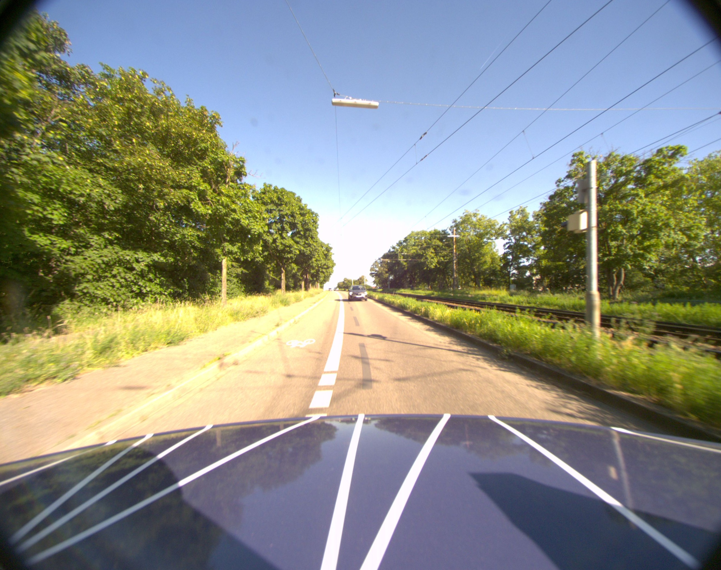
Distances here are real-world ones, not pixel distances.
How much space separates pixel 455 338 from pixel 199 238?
50.9ft

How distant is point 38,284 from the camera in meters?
8.65

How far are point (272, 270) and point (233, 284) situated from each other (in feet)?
51.5

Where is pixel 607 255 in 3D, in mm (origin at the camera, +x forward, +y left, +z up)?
(19978, -19346, 2587)

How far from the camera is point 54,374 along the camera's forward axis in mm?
3978

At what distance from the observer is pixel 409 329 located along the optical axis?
34.2 ft

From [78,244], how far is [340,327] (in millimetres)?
10171

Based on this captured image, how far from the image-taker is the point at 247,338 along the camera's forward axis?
7.90 m

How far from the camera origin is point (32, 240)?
778 cm

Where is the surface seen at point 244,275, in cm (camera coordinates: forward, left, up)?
(2565, 1186, 119)

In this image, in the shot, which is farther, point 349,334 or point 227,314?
point 227,314

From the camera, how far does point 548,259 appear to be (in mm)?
21781

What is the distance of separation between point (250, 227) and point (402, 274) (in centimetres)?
6068

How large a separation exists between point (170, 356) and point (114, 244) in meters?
8.98

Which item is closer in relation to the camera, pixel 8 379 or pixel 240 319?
pixel 8 379

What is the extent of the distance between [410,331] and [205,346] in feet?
22.8

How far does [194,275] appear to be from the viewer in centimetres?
1499

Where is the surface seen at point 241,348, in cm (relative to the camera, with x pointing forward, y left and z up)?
(666, 318, -159)

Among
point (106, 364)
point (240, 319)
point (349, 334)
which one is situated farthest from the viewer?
point (240, 319)

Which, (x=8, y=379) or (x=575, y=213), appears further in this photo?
(x=575, y=213)

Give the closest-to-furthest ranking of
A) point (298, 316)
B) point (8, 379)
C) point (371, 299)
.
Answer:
1. point (8, 379)
2. point (298, 316)
3. point (371, 299)

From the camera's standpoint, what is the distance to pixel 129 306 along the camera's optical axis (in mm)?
11991

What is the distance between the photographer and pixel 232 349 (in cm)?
657
